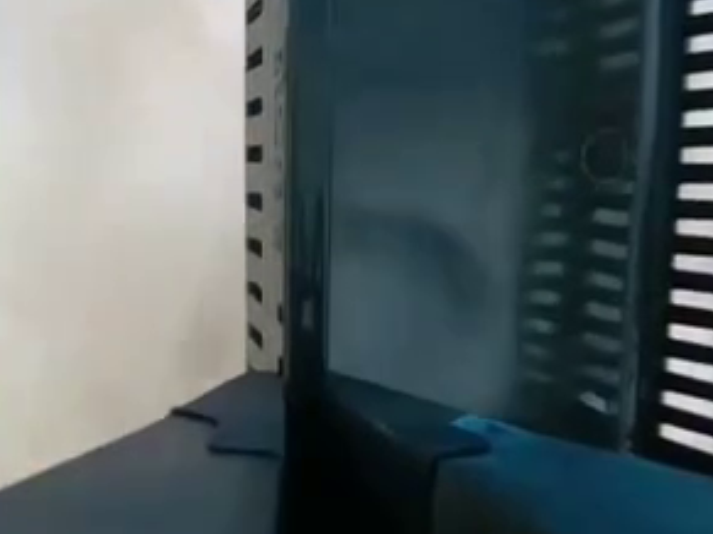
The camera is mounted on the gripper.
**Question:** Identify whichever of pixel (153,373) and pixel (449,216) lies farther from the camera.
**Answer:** Pixel (153,373).

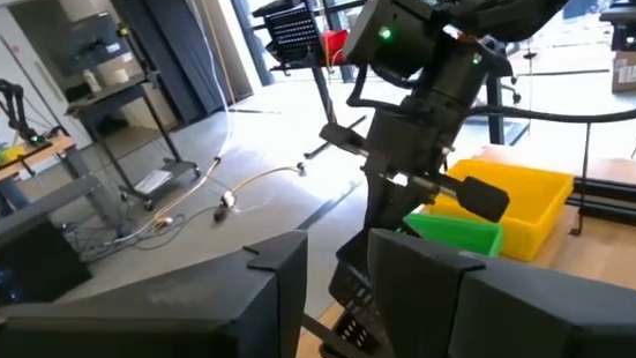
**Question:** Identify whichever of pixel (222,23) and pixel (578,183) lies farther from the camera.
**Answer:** Pixel (222,23).

